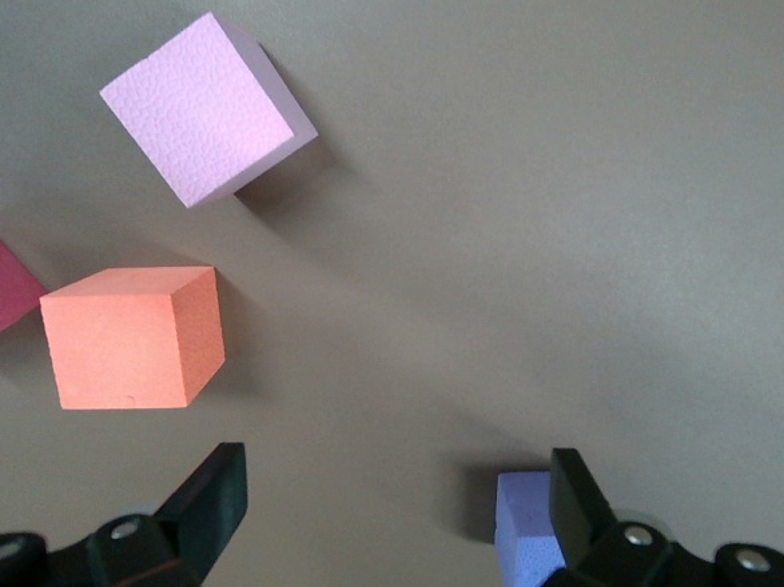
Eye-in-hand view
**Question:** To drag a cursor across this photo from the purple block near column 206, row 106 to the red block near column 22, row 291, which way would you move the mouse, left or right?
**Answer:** left

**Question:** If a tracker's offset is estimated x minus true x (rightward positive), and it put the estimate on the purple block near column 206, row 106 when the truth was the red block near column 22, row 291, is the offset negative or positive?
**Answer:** positive

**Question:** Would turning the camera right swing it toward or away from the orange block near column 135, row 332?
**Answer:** away from

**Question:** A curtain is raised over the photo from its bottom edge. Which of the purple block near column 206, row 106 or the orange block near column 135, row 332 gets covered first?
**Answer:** the orange block

